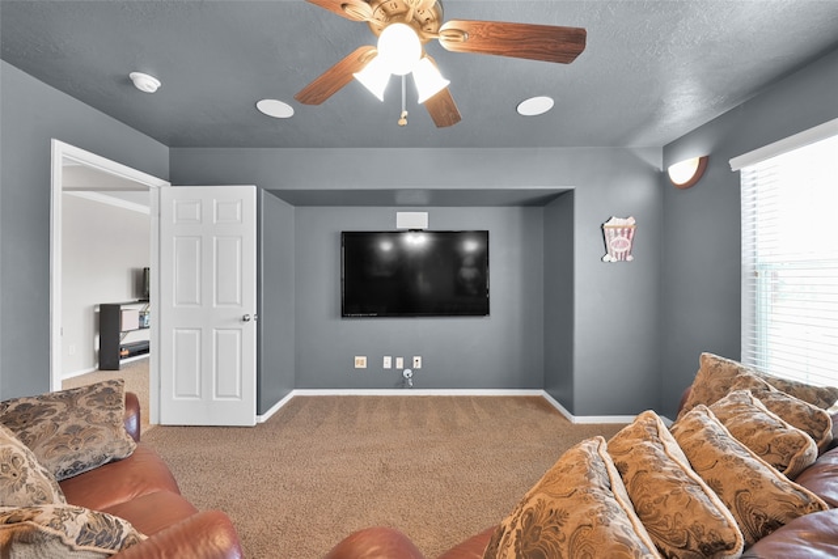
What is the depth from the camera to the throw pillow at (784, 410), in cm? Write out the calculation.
Edge pixels: (738, 375), (834, 439)
Actual span parallel to the image plane ≈ 39.2 cm
Apparent span = sqrt((834 - 738)^2 + (439 - 375)^2) = 115 px
Focal length ≈ 350 px
Distance = focal length * actual span / apparent span = 350 * 39.2 / 115 = 119.3 cm
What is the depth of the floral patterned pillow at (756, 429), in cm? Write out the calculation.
Edge pixels: (721, 399), (810, 465)
Actual span parallel to the image plane ≈ 33.0 cm
Apparent span = sqrt((810 - 721)^2 + (465 - 399)^2) = 111 px
Distance = focal length * actual span / apparent span = 350 * 33.0 / 111 = 104.1 cm
